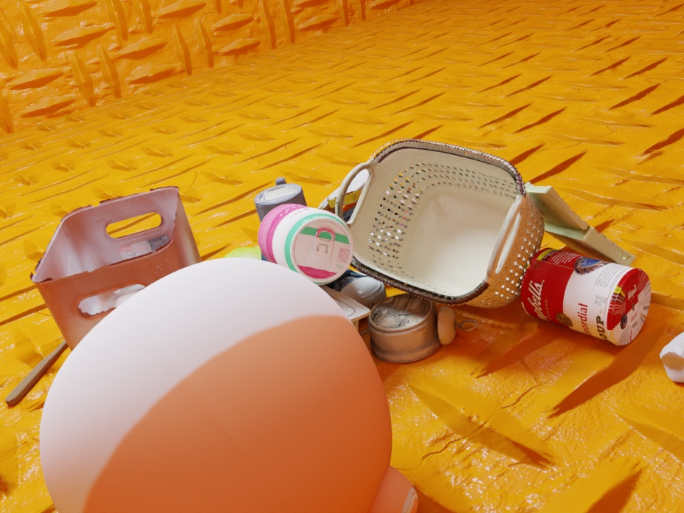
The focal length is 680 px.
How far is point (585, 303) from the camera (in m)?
0.73
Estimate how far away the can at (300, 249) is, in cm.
83.5
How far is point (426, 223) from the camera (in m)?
0.76
